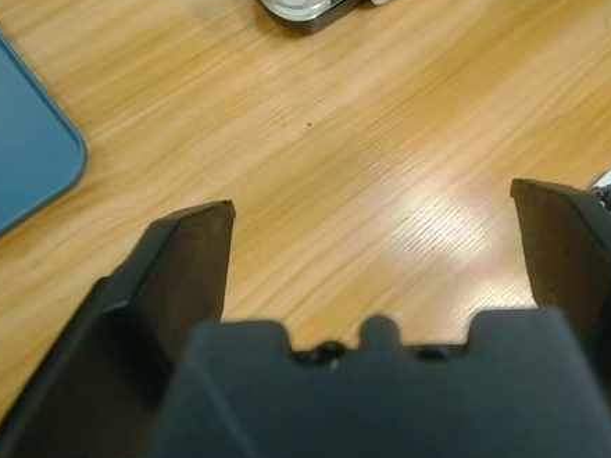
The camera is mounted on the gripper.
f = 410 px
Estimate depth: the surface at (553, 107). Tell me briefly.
The scene depth at the surface at (553, 107) is 388 millimeters.
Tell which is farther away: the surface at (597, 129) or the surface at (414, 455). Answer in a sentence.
Depth comparison of the surface at (597, 129) and the surface at (414, 455): the farther is the surface at (597, 129).
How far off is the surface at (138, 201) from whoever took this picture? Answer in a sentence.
From the lens, the surface at (138, 201) is about 359 millimeters away.
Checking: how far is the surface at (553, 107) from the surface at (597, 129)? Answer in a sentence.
The estimated distance from the surface at (597, 129) to the surface at (553, 107) is 53 millimeters.
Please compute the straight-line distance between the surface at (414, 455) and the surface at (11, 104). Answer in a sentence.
The distance of the surface at (414, 455) from the surface at (11, 104) is about 428 millimeters.
